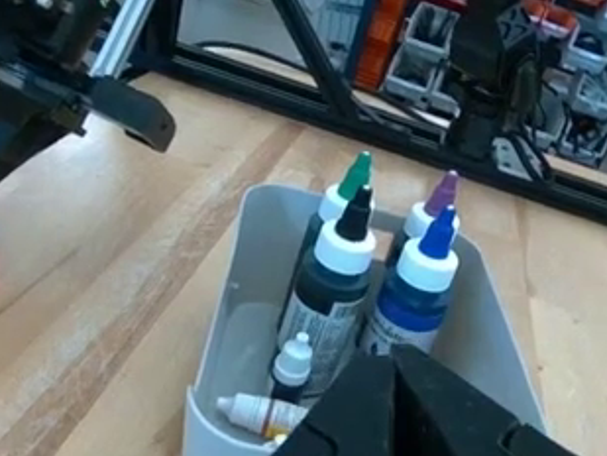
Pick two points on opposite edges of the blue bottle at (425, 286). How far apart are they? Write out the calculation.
True size: about 2.8 cm
Edge pixels: (393, 273), (448, 295)
Size in pixels = sqrt((448 - 393)^2 + (295 - 273)^2) = 59 px
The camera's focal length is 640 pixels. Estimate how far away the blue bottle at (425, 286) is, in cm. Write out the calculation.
Distance = focal length * true size / size in pixels = 640 * 2.8 / 59 = 30.4 cm
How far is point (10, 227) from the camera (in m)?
0.40
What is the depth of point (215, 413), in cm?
30.8
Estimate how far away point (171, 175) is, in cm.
50.9
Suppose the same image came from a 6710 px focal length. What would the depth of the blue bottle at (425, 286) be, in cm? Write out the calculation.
Distance = focal length * true size / size in pixels = 6710 * 2.8 / 59 = 318.4 cm
